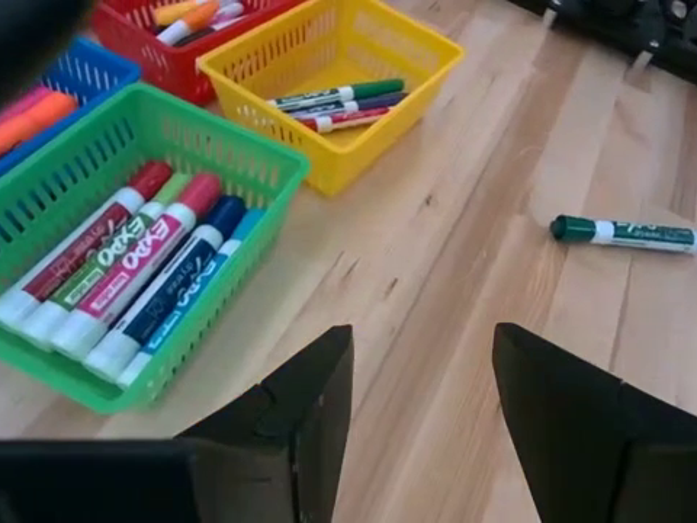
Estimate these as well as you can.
The side-to-side move that centers the gripper on the red cap @ <154, 173> is 14.5 centimeters left.
The left/right displacement of the blue bin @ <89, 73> relative to the tool tip is 18.7 centimeters left.
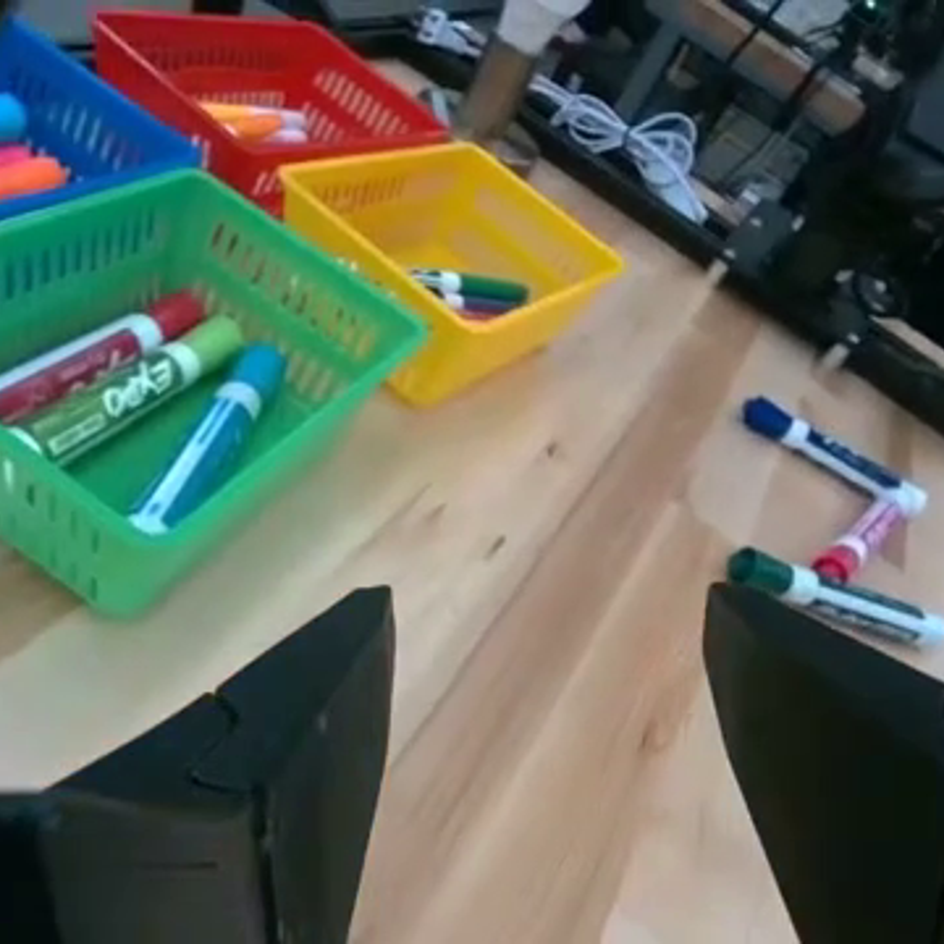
The side-to-side move that centers the gripper on the green marker @ <850, 604> is 16.0 centimeters right.
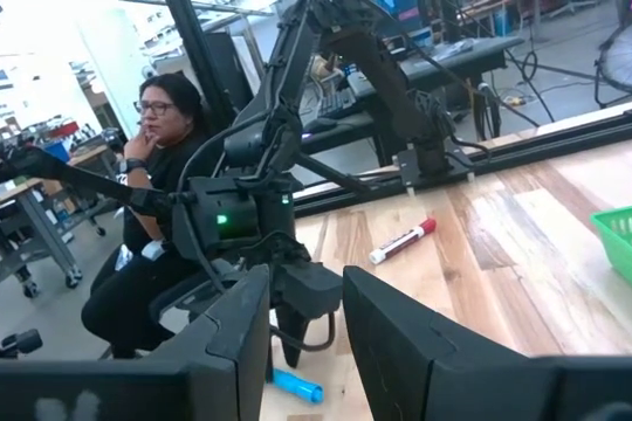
The side-to-side move that centers the gripper on the green bin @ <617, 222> is 34.8 centimeters right.
